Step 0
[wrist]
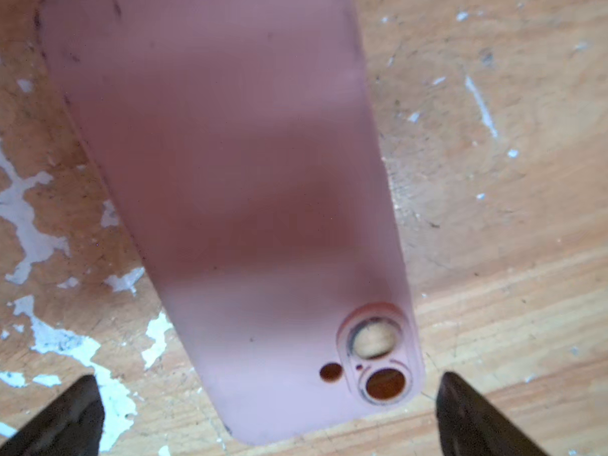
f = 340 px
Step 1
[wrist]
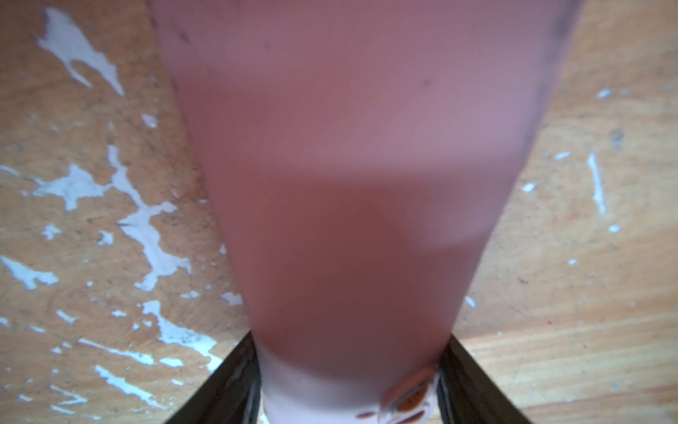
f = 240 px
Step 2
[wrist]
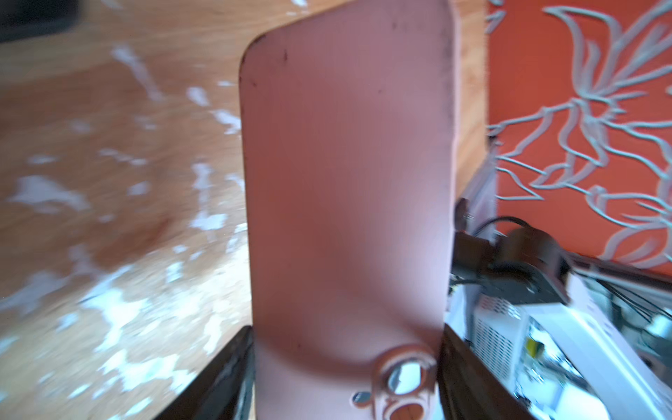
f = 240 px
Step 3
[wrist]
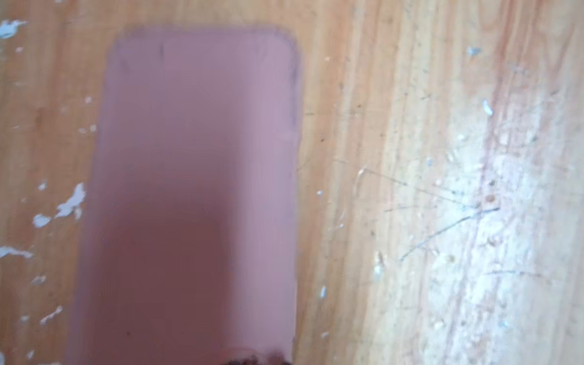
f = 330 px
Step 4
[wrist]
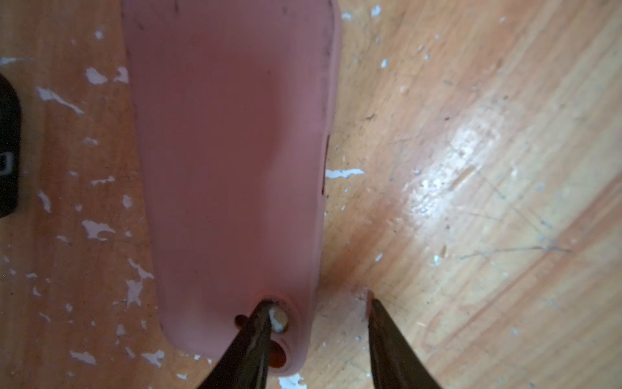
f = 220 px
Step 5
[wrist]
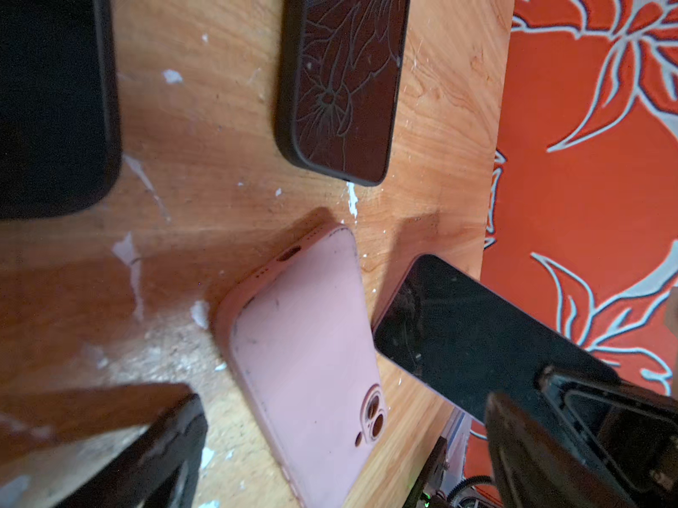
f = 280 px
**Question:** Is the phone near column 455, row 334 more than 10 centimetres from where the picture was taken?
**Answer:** yes

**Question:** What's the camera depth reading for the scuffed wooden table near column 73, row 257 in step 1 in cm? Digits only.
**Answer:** 8.1

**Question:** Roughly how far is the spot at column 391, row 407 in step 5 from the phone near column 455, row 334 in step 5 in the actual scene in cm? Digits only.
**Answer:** 9.7

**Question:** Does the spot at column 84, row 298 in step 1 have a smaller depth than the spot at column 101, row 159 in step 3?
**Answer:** yes

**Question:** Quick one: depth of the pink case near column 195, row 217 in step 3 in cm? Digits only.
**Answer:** 13.3

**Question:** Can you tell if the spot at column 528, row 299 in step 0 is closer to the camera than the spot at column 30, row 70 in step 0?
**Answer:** no

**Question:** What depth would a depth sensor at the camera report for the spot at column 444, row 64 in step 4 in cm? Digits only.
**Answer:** 7.1

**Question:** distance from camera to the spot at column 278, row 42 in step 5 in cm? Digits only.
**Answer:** 10.1

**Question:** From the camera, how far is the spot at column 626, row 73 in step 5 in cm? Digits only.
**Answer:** 39.2

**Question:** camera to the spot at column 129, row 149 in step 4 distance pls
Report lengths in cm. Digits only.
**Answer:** 9.7

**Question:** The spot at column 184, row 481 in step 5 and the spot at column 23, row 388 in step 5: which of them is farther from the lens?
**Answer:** spot at column 184, row 481 in step 5

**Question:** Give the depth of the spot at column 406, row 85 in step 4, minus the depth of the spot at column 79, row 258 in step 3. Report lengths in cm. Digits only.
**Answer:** -7.1

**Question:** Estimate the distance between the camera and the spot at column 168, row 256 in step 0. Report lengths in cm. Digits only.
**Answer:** 9.2

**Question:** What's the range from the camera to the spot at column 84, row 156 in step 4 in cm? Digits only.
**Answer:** 10.2

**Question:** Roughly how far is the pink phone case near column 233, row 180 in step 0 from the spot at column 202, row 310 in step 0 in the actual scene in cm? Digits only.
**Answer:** 4.0

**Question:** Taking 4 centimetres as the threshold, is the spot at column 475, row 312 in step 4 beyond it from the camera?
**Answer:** yes

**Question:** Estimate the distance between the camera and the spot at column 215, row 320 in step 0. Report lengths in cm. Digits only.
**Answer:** 10.3

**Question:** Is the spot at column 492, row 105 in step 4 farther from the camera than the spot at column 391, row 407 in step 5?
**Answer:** no

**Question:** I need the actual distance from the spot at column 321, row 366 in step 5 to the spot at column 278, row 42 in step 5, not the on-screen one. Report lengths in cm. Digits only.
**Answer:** 12.8

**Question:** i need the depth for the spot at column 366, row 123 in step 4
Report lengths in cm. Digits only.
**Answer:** 7.9

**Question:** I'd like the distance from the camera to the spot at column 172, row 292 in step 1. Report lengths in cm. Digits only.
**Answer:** 8.7

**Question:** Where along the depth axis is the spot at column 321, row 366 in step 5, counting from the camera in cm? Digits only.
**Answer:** 13.9

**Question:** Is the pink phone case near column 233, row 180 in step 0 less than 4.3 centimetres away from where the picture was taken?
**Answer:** no

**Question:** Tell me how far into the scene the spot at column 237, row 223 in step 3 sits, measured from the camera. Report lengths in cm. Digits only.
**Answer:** 13.1

